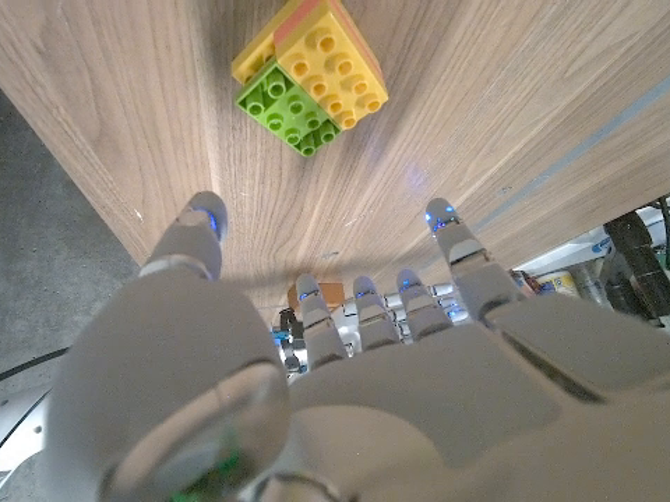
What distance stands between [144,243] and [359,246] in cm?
28.1

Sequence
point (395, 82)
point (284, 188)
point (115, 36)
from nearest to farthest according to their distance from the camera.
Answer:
point (115, 36) < point (395, 82) < point (284, 188)

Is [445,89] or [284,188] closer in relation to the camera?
[445,89]

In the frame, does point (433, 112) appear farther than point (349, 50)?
Yes

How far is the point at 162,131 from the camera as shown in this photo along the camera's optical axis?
0.207 meters

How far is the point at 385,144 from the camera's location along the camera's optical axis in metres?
0.272

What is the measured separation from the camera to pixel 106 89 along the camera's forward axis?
17.2cm

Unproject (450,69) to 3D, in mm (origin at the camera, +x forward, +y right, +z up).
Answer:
(221, 74, 110)

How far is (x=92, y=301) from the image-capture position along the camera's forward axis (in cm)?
79.7

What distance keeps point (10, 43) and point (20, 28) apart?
1.2 centimetres

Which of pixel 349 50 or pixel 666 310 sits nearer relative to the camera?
pixel 349 50

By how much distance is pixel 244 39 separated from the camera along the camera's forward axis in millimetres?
169

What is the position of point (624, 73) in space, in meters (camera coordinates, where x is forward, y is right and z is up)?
(0.264, 0.212, 0.120)

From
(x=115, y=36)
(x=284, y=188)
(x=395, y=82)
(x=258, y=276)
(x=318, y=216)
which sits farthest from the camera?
(x=258, y=276)

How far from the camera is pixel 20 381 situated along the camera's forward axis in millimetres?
713

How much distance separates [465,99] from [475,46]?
0.042 metres

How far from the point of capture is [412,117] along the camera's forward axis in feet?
0.829

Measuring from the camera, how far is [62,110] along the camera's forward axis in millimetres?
176

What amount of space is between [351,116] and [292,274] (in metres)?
0.351

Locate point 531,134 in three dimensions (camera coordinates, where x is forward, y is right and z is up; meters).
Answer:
(0.305, 0.172, 0.095)

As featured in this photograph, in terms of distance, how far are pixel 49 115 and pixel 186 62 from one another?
9.6cm

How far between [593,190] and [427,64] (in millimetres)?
357

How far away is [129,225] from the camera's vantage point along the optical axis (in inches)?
11.62
